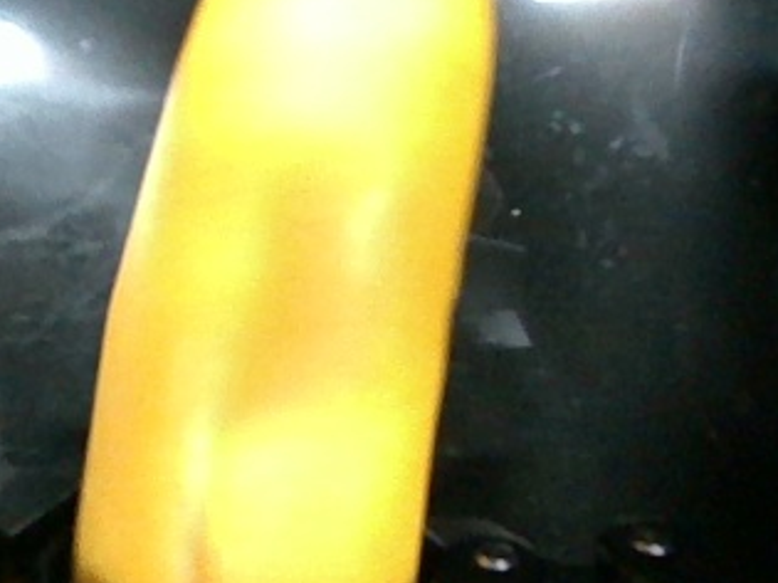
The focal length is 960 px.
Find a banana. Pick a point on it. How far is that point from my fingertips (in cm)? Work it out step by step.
Where the fingertips would meet: at (239, 513), depth ≈ 16.4 cm
Banana: at (277, 327), depth ≈ 9.7 cm
Forward = object depth − fingertip depth = 9.7 − 16.4 = -6.7 cm
Right of the fingertips ≈ 0.8 cm
Down from the fingertips ≈ -4.4 cm
Total distance = √(forward² + right² + down²) = √((-6.7)² + 0.8² + (-4.4)²) = 8.1 cm
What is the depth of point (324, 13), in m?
0.106
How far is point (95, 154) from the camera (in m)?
0.156
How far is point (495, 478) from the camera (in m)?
0.159
